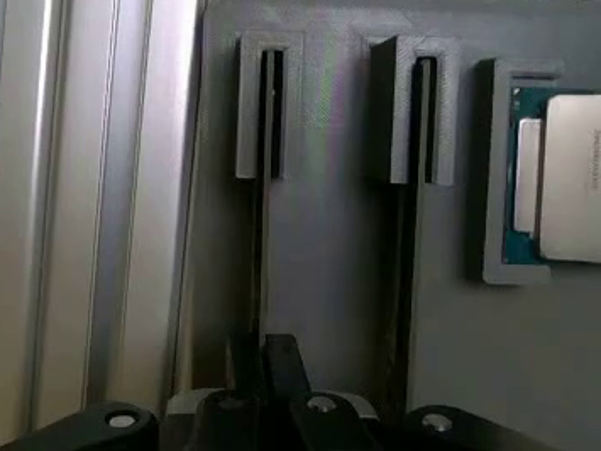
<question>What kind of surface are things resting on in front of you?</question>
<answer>A flat grey panel</answer>
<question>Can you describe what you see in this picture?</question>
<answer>A black gripper points toward two grey slotted holders with thin upright pieces in them, with a silver and green computer chip in a grey frame on the right and ridged metal rails on the left.</answer>
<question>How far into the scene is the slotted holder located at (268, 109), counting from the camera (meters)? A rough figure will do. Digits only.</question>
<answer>0.16</answer>
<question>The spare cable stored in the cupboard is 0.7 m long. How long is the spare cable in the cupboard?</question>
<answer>0.7 m</answer>
